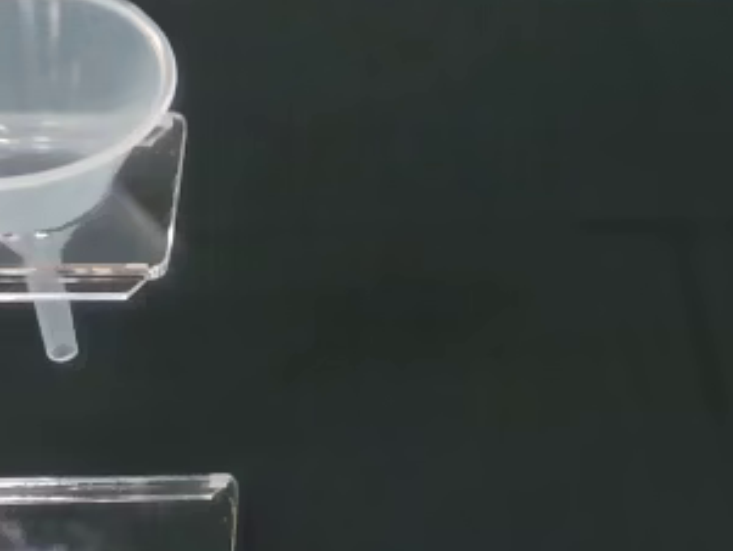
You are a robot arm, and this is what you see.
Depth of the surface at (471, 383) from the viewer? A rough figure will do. 636 mm
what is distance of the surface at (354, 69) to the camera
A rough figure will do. 825 mm
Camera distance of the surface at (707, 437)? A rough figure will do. 610 mm
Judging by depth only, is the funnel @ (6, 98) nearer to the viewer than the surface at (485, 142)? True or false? True
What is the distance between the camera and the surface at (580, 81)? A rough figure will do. 814 mm
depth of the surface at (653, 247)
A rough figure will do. 705 mm
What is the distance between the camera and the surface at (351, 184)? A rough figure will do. 746 mm
